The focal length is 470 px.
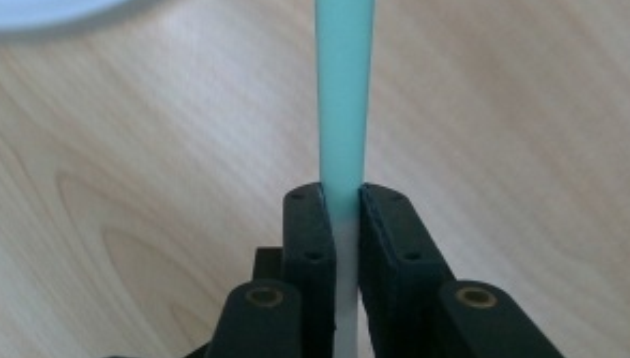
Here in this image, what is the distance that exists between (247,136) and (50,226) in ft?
0.271

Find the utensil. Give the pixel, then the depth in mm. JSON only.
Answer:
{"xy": [346, 65], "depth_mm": 86}

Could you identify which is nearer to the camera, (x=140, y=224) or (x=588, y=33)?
(x=140, y=224)

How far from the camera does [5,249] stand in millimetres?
170

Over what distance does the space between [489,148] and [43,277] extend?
0.182m

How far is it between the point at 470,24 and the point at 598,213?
0.312 feet

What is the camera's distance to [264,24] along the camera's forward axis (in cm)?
19.4

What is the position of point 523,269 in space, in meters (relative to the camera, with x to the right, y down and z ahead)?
(0.083, 0.036, 0.187)

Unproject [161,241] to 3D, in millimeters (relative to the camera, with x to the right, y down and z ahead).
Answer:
(-59, 24, 176)

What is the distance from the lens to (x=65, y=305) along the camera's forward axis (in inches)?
6.65

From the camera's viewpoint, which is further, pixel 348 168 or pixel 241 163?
pixel 241 163

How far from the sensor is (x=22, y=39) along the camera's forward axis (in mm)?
183

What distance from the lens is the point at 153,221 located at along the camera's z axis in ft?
0.581

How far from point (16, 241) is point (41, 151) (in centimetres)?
3.6

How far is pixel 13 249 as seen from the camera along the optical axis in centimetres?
17.1

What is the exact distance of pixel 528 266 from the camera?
187 mm

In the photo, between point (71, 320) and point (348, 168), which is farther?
point (71, 320)

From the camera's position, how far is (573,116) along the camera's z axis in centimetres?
20.0
